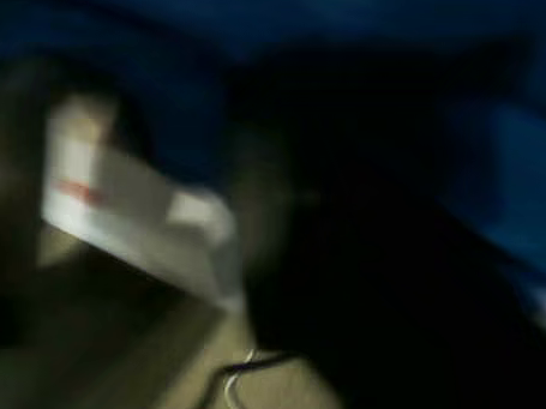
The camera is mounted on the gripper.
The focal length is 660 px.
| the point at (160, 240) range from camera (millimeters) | 156 |
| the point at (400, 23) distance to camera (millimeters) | 117 |
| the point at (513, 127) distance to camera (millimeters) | 119 |
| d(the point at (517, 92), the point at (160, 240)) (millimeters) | 81 |
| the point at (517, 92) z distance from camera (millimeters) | 118 |
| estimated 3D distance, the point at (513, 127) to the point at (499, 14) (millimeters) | 19 |
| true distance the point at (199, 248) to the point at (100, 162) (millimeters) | 32 |
